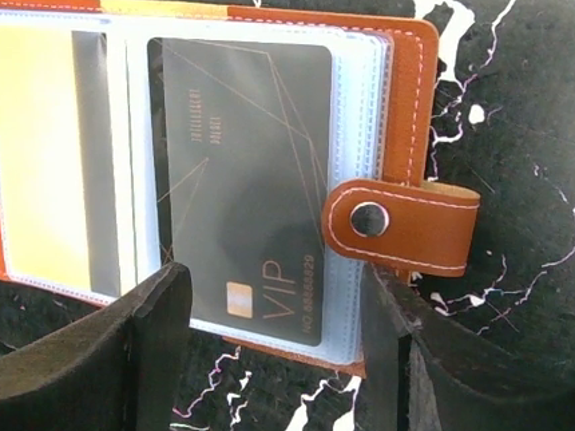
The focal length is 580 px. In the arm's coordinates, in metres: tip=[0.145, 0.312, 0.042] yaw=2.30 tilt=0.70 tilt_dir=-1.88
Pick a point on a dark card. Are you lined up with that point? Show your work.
Dark card: at (240, 94)
Going straight down, the gripper lands at: (294, 256)
Offset right in the image ≈ -0.015 m
Offset up in the image ≈ 0.044 m
Image right, in the arm's axes = (cos(yaw), sin(yaw)) = (cos(2.30), sin(2.30)) = (-0.666, 0.746)
Image up, in the arm's axes = (-sin(yaw), cos(yaw)) = (-0.746, -0.666)
Move = offset right * image right + offset up * image up = -0.015 * (-0.666, 0.746) + 0.044 * (-0.746, -0.666) = (-0.023, -0.040) m
Target = tip + move = (0.145, 0.312) + (-0.023, -0.040) = (0.122, 0.272) m
Distance to move = sqrt((-0.023)^2 + (-0.040)^2) = 0.046 m
Lined up (within 0.02 m)? 0.046 >= 0.02, so no
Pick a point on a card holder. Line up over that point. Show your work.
Card holder: at (106, 131)
Going straight down, the gripper lands at: (294, 256)
Offset right in the image ≈ -0.061 m
Offset up in the image ≈ 0.032 m
Image right, in the arm's axes = (cos(yaw), sin(yaw)) = (cos(2.30), sin(2.30)) = (-0.666, 0.746)
Image up, in the arm's axes = (-sin(yaw), cos(yaw)) = (-0.746, -0.666)
Move = offset right * image right + offset up * image up = -0.061 * (-0.666, 0.746) + 0.032 * (-0.746, -0.666) = (0.017, -0.067) m
Target = tip + move = (0.145, 0.312) + (0.017, -0.067) = (0.162, 0.245) m
Distance to move = sqrt(0.017^2 + (-0.067)^2) = 0.069 m
Lined up to begin with (within 0.02 m)? 0.069 >= 0.02, so no
